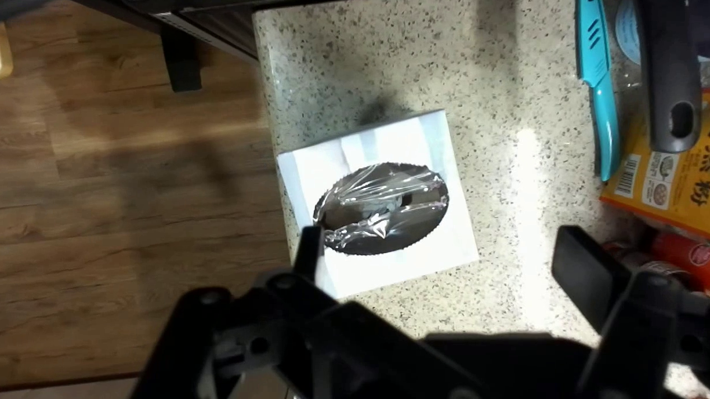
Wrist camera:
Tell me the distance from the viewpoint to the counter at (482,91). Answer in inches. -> Approximately 16.1in.
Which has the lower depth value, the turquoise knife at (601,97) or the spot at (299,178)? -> It's the spot at (299,178).
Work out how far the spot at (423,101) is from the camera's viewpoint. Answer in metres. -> Roughly 0.410m.
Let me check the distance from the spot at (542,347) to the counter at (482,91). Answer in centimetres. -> Straight line: 35.4cm.
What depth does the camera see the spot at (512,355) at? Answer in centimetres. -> Maybe 9.0cm.
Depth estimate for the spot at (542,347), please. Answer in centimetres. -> Estimated at 9.3cm.
